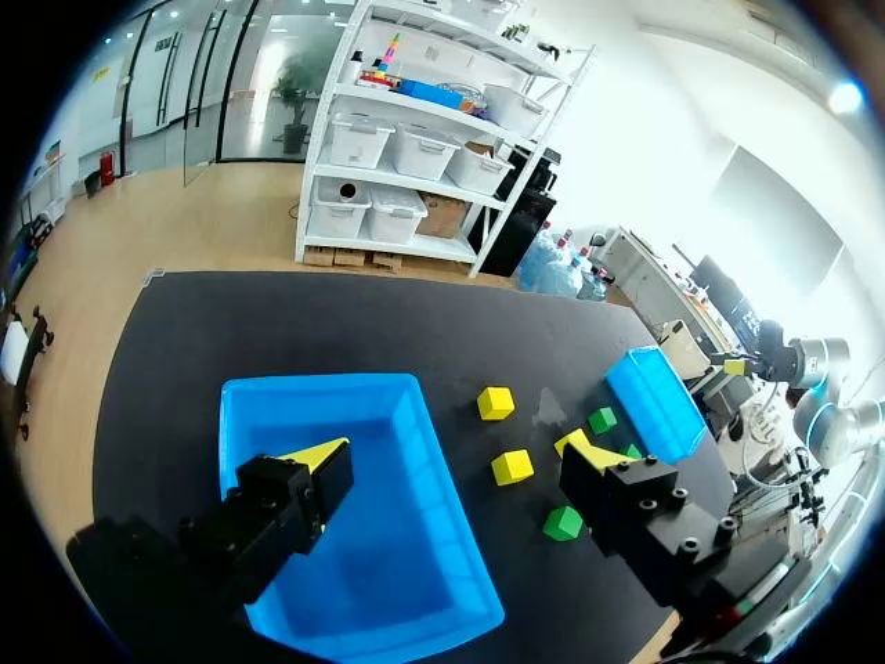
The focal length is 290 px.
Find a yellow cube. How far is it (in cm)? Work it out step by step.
Pixel: (495, 400)
Edges: (479, 403), (513, 403)
Size in pixels = 513 - 479 = 34 px
True size ≈ 4.1 cm
Depth = focal length * true size / size in pixels = 290 * 4.1 / 34 = 35.0 cm
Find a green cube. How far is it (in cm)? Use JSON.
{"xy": [563, 524], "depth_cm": 24.6}
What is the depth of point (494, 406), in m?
0.322
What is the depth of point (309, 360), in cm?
29.6
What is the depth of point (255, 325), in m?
0.289
